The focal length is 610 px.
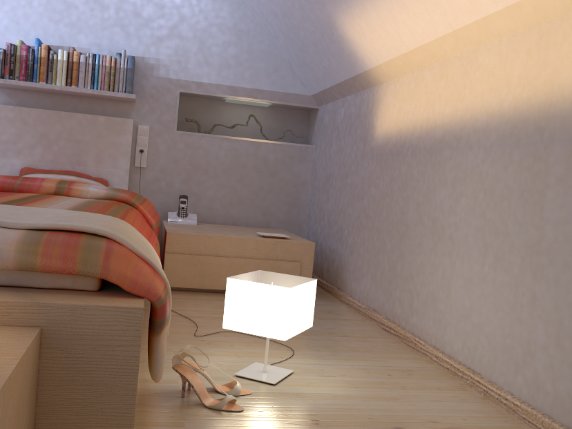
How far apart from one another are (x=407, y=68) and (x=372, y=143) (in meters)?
0.53

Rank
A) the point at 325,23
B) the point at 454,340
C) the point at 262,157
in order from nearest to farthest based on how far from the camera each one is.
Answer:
the point at 454,340 < the point at 325,23 < the point at 262,157

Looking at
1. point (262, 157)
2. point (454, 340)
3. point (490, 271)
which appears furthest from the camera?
point (262, 157)

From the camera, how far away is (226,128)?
4.65 m

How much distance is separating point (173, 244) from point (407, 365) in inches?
60.9

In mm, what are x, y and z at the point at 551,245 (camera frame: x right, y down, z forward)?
(795, 93, 1862)

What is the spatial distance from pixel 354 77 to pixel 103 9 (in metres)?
1.81

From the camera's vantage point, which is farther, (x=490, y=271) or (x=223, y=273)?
(x=223, y=273)

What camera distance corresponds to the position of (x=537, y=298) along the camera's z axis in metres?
1.90

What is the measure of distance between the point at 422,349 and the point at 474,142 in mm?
872

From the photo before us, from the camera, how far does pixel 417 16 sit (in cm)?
257

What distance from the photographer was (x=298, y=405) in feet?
5.99

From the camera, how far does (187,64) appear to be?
14.0ft

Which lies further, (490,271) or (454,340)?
(454,340)

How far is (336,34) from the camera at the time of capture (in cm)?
338

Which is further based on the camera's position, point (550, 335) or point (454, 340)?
point (454, 340)

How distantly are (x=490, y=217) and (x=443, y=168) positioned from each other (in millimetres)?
426

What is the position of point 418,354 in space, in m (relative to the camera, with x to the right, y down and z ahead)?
(0.55, 0.58, 2.56)

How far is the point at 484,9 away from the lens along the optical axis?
2.18m

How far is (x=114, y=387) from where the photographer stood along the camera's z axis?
1.31 m

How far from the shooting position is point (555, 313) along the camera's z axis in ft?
5.98

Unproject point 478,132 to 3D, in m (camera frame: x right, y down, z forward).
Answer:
(0.72, -0.30, 2.32)

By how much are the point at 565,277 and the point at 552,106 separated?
53 cm
